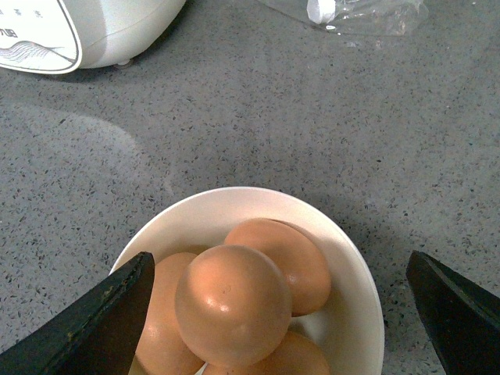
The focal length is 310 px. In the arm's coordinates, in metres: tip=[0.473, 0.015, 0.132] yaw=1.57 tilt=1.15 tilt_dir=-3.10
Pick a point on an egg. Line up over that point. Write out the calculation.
Egg: pixel (233, 297)
Going straight down, the gripper lands at: (275, 264)
Gap right in the picture ≈ -0.013 m
Gap up in the picture ≈ -0.012 m
Picture right, in the arm's axes = (cos(yaw), sin(yaw)) = (cos(1.57), sin(1.57)) = (0.001, 1.000)
Picture up, in the arm's axes = (-sin(yaw), cos(yaw)) = (-1.000, 0.001)
Move = gap right × picture right + gap up × picture up = -0.013 × (0.001, 1.000) + (-0.012) × (-1.000, 0.001) = (0.012, -0.013) m
Goal = tip + move = (0.473, 0.015) + (0.012, -0.013) = (0.485, 0.002) m
Length of the move = √(0.012² + (-0.013)²) = 0.018 m
Lined up before the move (within 0.02 m)? 0.018 < 0.02, so yes
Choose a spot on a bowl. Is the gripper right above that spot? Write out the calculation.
Bowl: pixel (207, 219)
Going straight down, the gripper lands at: (275, 264)
Gap right in the picture ≈ -0.033 m
Gap up in the picture ≈ 0.040 m
Picture right, in the arm's axes = (cos(yaw), sin(yaw)) = (cos(1.57), sin(1.57)) = (0.001, 1.000)
Picture up, in the arm's axes = (-sin(yaw), cos(yaw)) = (-1.000, 0.001)
Move = gap right × picture right + gap up × picture up = -0.033 × (0.001, 1.000) + 0.040 × (-1.000, 0.001) = (-0.040, -0.033) m
Goal = tip + move = (0.473, 0.015) + (-0.040, -0.033) = (0.433, -0.018) m
Length of the move = √((-0.040)² + (-0.033)²) = 0.052 m
Lined up (within 0.02 m)? 0.052 ≥ 0.02, so no
